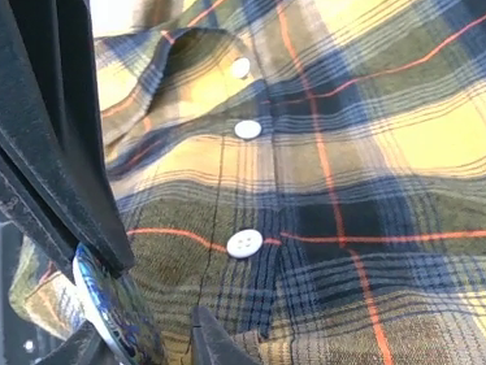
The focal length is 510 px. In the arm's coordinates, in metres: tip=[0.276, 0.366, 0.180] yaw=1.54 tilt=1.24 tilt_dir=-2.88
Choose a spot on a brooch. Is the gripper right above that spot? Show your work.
Brooch: at (121, 316)
Going straight down, the gripper lands at: (153, 318)
Offset right in the picture: about 0.010 m (measured in the arm's xy plane; from this camera angle, the point appears left of the landing spot)
Offset up in the picture: about -0.002 m
Picture right, in the arm's axes = (cos(yaw), sin(yaw)) = (cos(1.54), sin(1.54)) = (0.031, 1.000)
Picture up, in the arm's axes = (-sin(yaw), cos(yaw)) = (-1.000, 0.031)
Move = offset right * picture right + offset up * picture up = 0.010 * (0.031, 1.000) + (-0.002) * (-1.000, 0.031) = (0.002, 0.010) m
Goal = tip + move = (0.276, 0.366) + (0.002, 0.010) = (0.278, 0.376) m
Distance to move = sqrt(0.002^2 + 0.010^2) = 0.010 m
Lined up (within 0.02 m)? 0.010 < 0.02, so yes
